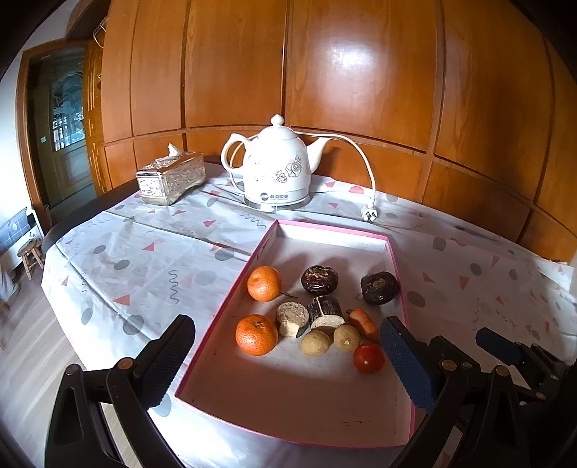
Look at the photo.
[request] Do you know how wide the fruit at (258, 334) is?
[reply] about 38mm
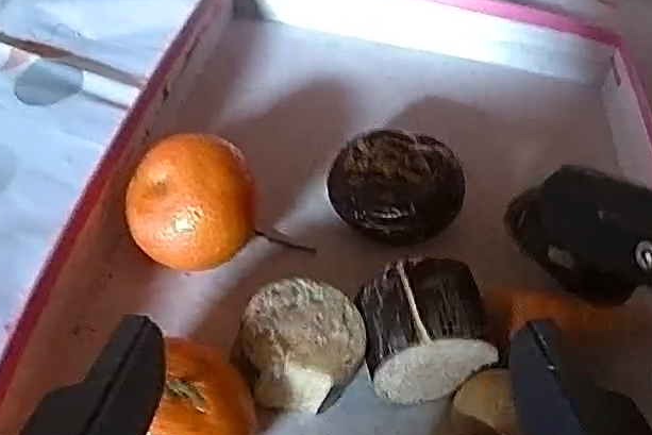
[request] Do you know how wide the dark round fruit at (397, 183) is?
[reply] about 45mm
